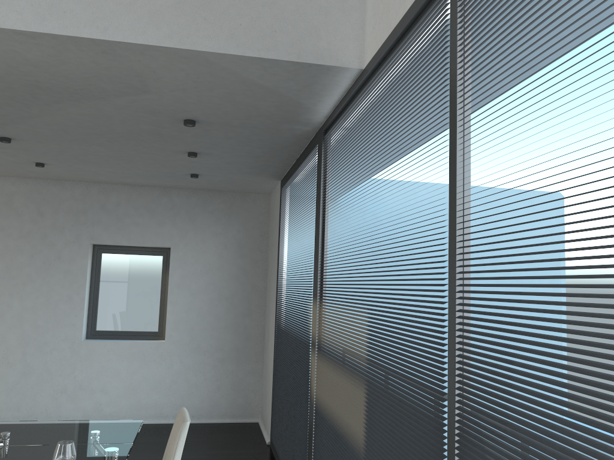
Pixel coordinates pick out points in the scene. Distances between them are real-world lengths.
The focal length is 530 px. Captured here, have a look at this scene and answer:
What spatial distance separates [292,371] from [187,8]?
2.83 metres

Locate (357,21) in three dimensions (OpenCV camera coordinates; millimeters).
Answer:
(259, -1067, 2723)

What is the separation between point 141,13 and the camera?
8.25ft

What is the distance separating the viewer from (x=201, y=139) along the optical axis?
4.14 m

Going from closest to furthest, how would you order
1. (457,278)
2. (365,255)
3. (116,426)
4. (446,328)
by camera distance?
(457,278), (446,328), (365,255), (116,426)

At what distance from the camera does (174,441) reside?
2.40 m

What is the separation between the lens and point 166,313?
615 cm

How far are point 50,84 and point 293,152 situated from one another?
194 centimetres

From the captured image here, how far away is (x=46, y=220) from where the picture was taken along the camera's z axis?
6002 mm

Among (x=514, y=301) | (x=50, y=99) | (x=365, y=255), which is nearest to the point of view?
(x=514, y=301)

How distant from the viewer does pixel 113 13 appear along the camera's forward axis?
2.49 metres

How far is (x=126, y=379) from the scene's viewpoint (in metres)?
6.00

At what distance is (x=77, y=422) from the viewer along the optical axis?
3170 mm

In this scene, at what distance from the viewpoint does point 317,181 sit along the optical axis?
3707 millimetres

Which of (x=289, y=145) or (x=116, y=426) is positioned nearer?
(x=116, y=426)

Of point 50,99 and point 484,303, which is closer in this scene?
point 484,303

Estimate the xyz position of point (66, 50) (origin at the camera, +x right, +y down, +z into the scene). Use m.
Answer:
(-1.18, -0.88, 2.60)

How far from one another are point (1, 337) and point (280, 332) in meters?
3.18

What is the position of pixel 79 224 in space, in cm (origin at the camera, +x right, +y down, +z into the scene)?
(-259, -6, 606)

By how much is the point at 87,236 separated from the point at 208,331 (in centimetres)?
176

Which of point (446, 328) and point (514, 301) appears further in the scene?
point (446, 328)

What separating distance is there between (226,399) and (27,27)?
4758 mm

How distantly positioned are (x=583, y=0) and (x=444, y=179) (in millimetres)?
745
